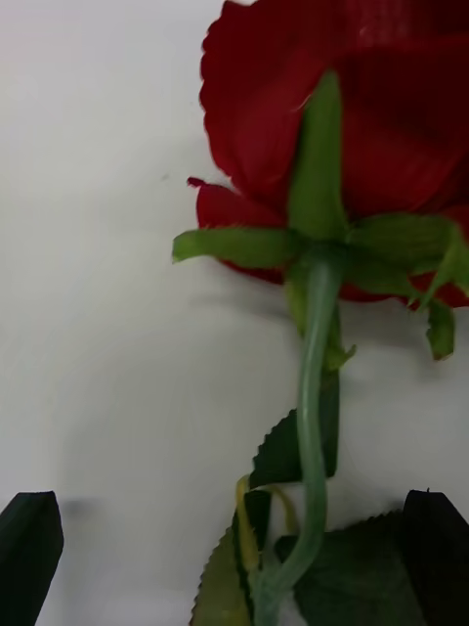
Q: From this vantage point, how far off is point 195,51 (centimeters)?
A: 14.4
Q: Not the pixel distance, the real one: how far is point 360,552 from point 340,32 (centimeters)?
A: 12.8
Q: Say the depth of point 263,109. Use centimeters.
A: 8.2
Q: Checking: how far is point 360,552 from my camera right now (centimeters)?
A: 10.9
Q: More than 9 cm between the camera and point 70,230? True or false?
A: true
Q: Which one is closer to the lens, point 340,32 or point 63,214, in this image?
A: point 340,32
